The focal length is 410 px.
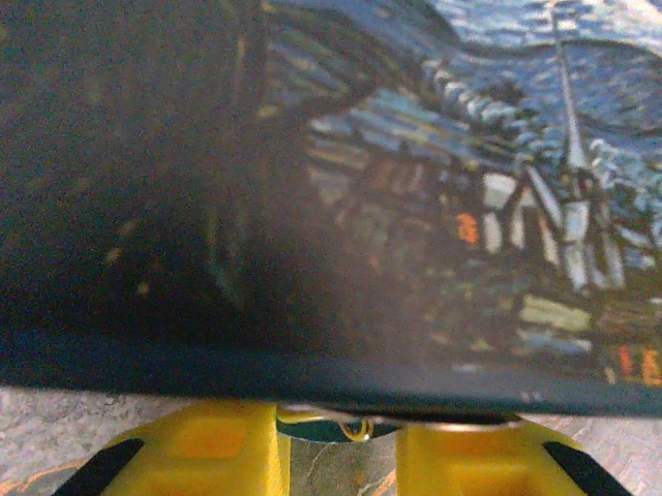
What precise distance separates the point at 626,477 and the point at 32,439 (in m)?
0.165

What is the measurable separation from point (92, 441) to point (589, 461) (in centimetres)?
9.0

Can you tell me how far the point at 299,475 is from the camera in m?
0.095

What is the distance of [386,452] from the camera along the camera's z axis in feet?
0.340

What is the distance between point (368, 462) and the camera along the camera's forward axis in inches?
3.98

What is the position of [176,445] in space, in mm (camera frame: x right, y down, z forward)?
(-25, 31, 64)

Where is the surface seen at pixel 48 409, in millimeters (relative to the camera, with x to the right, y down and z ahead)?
(-58, 32, 81)

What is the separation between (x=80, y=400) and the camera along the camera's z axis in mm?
83

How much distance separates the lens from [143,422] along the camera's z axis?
86 millimetres

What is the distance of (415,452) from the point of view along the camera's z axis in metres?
0.064

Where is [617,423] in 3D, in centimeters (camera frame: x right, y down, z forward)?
(9.4, 5.9, 13.5)

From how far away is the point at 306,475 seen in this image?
0.312ft

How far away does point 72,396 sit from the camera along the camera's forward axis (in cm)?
8.3

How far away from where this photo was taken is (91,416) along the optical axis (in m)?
0.083
